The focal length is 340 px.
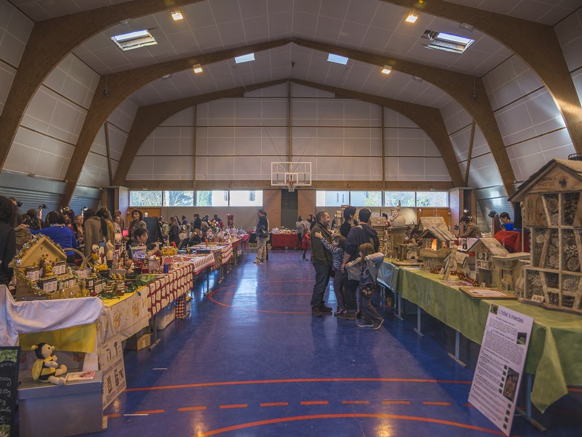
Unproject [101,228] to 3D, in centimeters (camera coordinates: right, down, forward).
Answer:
(-294, 16, 534)

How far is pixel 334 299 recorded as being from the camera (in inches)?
237

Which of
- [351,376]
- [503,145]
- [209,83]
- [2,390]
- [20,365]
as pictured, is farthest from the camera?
[209,83]

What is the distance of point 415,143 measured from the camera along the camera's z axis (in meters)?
16.3

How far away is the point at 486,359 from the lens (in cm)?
237

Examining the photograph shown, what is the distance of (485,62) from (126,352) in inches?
491

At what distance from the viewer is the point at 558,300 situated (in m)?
2.32

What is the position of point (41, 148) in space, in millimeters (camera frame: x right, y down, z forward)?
(-7758, -2164, 10740)

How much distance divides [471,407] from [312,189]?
14.0 meters

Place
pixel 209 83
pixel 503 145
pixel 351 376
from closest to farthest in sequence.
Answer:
pixel 351 376, pixel 503 145, pixel 209 83

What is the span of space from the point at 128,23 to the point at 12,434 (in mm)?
9424

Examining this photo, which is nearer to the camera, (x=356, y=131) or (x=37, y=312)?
(x=37, y=312)

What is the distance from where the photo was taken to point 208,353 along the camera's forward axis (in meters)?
3.58

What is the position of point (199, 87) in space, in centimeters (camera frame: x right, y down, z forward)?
(-395, -568, 1484)

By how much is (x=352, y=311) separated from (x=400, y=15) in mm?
8246

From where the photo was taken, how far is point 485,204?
1522 cm

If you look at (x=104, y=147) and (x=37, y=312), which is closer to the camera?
(x=37, y=312)

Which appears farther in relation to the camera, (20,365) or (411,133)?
(411,133)

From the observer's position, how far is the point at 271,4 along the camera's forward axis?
977cm

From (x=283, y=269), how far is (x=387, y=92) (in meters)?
10.2

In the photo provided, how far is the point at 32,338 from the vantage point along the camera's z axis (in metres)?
2.44

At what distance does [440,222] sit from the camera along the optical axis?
4489 mm

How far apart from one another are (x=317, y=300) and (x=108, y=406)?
2959 mm
